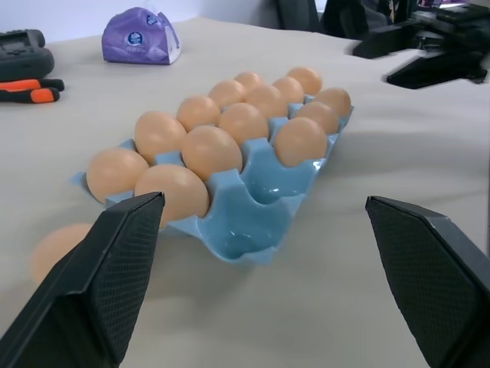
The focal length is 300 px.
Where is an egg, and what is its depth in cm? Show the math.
Location: (211, 151)
Endpoints: (183, 158), (236, 144)
Size in pixels = sqrt((236 - 183)^2 + (158 - 144)^2) = 55 px
True size: about 3.8 cm
Depth = focal length * true size / size in pixels = 300 * 3.8 / 55 = 20.7 cm
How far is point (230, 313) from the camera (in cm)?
15.6
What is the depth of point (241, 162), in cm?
21.5
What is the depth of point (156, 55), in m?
0.514
